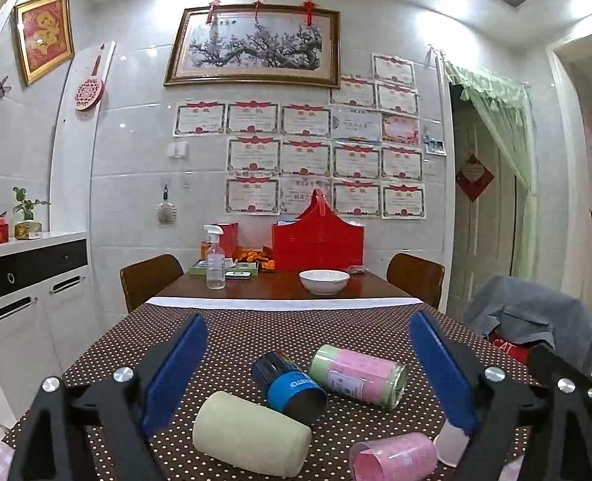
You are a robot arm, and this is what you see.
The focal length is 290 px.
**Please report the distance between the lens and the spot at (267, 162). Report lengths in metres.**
1.43 m

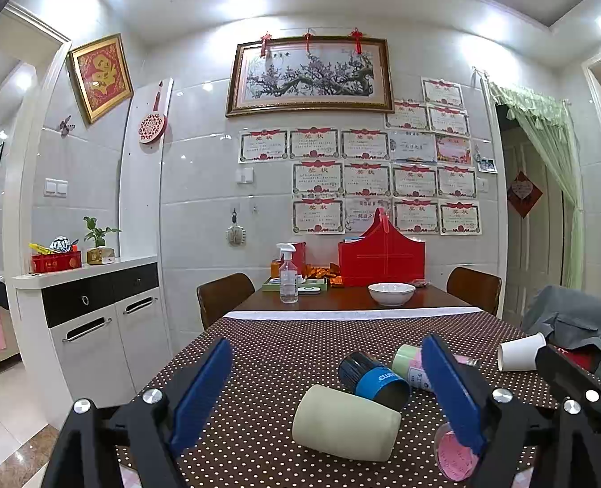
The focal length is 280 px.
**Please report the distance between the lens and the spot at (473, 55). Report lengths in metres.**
1.35 m

